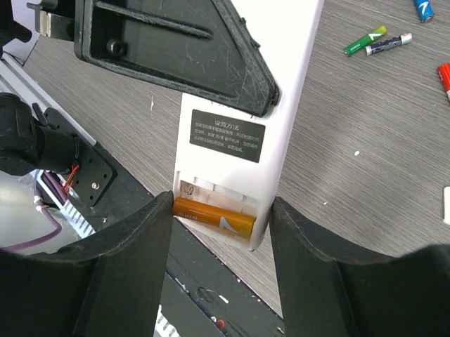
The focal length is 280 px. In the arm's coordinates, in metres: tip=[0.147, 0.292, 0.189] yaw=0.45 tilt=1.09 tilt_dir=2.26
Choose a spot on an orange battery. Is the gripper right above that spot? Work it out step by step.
Orange battery: at (186, 208)
Spot straight below the gripper: (220, 201)
Gap right in the picture ≈ -0.011 m
Gap up in the picture ≈ -0.004 m
Picture right, in the arm's axes = (cos(yaw), sin(yaw)) = (cos(0.45), sin(0.45)) = (0.900, 0.435)
Picture up, in the arm's axes = (-sin(yaw), cos(yaw)) = (-0.435, 0.900)
Move = gap right × picture right + gap up × picture up = -0.011 × (0.900, 0.435) + (-0.004) × (-0.435, 0.900) = (-0.008, -0.008) m
New position = tip + move = (0.147, 0.292) + (-0.008, -0.008) = (0.139, 0.284) m
Length of the move = √((-0.008)² + (-0.008)²) = 0.011 m
Lined up (within 0.02 m)? 0.011 < 0.02, so yes
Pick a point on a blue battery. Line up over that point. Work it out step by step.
Blue battery: at (425, 12)
Spot straight below the gripper: (220, 201)
Gap right in the picture ≈ 0.146 m
Gap up in the picture ≈ 0.193 m
Picture right, in the arm's axes = (cos(yaw), sin(yaw)) = (cos(0.45), sin(0.45)) = (0.900, 0.435)
Picture up, in the arm's axes = (-sin(yaw), cos(yaw)) = (-0.435, 0.900)
Move = gap right × picture right + gap up × picture up = 0.146 × (0.900, 0.435) + 0.193 × (-0.435, 0.900) = (0.047, 0.237) m
New position = tip + move = (0.147, 0.292) + (0.047, 0.237) = (0.194, 0.529) m
Length of the move = √(0.047² + 0.237²) = 0.242 m
Lined up already (within 0.02 m)? 0.242 ≥ 0.02, so no
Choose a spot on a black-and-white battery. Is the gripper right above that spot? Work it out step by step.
Black-and-white battery: at (405, 38)
Spot straight below the gripper: (220, 201)
Gap right in the picture ≈ 0.128 m
Gap up in the picture ≈ 0.170 m
Picture right, in the arm's axes = (cos(yaw), sin(yaw)) = (cos(0.45), sin(0.45)) = (0.900, 0.435)
Picture up, in the arm's axes = (-sin(yaw), cos(yaw)) = (-0.435, 0.900)
Move = gap right × picture right + gap up × picture up = 0.128 × (0.900, 0.435) + 0.170 × (-0.435, 0.900) = (0.041, 0.209) m
New position = tip + move = (0.147, 0.292) + (0.041, 0.209) = (0.188, 0.501) m
Length of the move = √(0.041² + 0.209²) = 0.213 m
Lined up (within 0.02 m)? 0.213 ≥ 0.02, so no
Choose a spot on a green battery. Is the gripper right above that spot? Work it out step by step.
Green battery: at (380, 31)
Spot straight below the gripper: (220, 201)
Gap right in the picture ≈ 0.107 m
Gap up in the picture ≈ 0.183 m
Picture right, in the arm's axes = (cos(yaw), sin(yaw)) = (cos(0.45), sin(0.45)) = (0.900, 0.435)
Picture up, in the arm's axes = (-sin(yaw), cos(yaw)) = (-0.435, 0.900)
Move = gap right × picture right + gap up × picture up = 0.107 × (0.900, 0.435) + 0.183 × (-0.435, 0.900) = (0.017, 0.211) m
New position = tip + move = (0.147, 0.292) + (0.017, 0.211) = (0.164, 0.503) m
Length of the move = √(0.017² + 0.211²) = 0.212 m
Lined up (within 0.02 m)? 0.212 ≥ 0.02, so no
